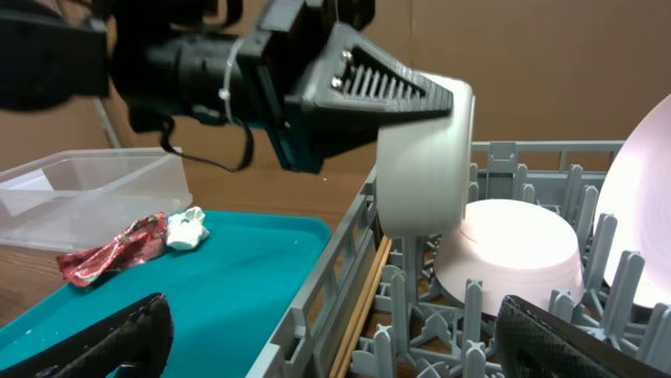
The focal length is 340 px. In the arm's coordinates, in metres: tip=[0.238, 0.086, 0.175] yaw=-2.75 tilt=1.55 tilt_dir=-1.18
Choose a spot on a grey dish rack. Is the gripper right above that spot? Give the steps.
Grey dish rack: pixel (562, 189)
Spot straight below the gripper: below the picture
Gap right in the picture ≈ 0.267 m
Gap up in the picture ≈ 0.307 m
Picture right, in the arm's axes = (cos(yaw), sin(yaw)) = (cos(-2.75), sin(-2.75)) = (-0.924, -0.382)
Picture up, in the arm's axes = (-sin(yaw), cos(yaw)) = (0.382, -0.924)
Move = gap right * picture right + gap up * picture up = 0.267 * (-0.924, -0.382) + 0.307 * (0.382, -0.924) = (-0.129, -0.386) m
Goal = tip + move = (0.238, 0.086) + (-0.129, -0.386) = (0.109, -0.300) m
Length of the move = sqrt((-0.129)^2 + (-0.386)^2) = 0.407 m
Lined up (within 0.02 m)? 0.407 >= 0.02, so no
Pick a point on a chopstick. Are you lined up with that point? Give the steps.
Chopstick: pixel (360, 314)
Spot straight below the gripper: below the picture
Gap right in the picture ≈ 0.004 m
Gap up in the picture ≈ 0.150 m
Picture right, in the arm's axes = (cos(yaw), sin(yaw)) = (cos(-2.75), sin(-2.75)) = (-0.924, -0.382)
Picture up, in the arm's axes = (-sin(yaw), cos(yaw)) = (0.382, -0.924)
Move = gap right * picture right + gap up * picture up = 0.004 * (-0.924, -0.382) + 0.150 * (0.382, -0.924) = (0.054, -0.140) m
Goal = tip + move = (0.238, 0.086) + (0.054, -0.140) = (0.292, -0.054) m
Length of the move = sqrt(0.054^2 + (-0.140)^2) = 0.150 m
Lined up (within 0.02 m)? 0.150 >= 0.02, so no
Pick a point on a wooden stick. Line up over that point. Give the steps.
Wooden stick: pixel (381, 264)
Spot straight below the gripper: below the picture
Gap right in the picture ≈ 0.031 m
Gap up in the picture ≈ 0.221 m
Picture right, in the arm's axes = (cos(yaw), sin(yaw)) = (cos(-2.75), sin(-2.75)) = (-0.924, -0.382)
Picture up, in the arm's axes = (-sin(yaw), cos(yaw)) = (0.382, -0.924)
Move = gap right * picture right + gap up * picture up = 0.031 * (-0.924, -0.382) + 0.221 * (0.382, -0.924) = (0.056, -0.216) m
Goal = tip + move = (0.238, 0.086) + (0.056, -0.216) = (0.294, -0.130) m
Length of the move = sqrt(0.056^2 + (-0.216)^2) = 0.223 m
Lined up already (within 0.02 m)? 0.223 >= 0.02, so no
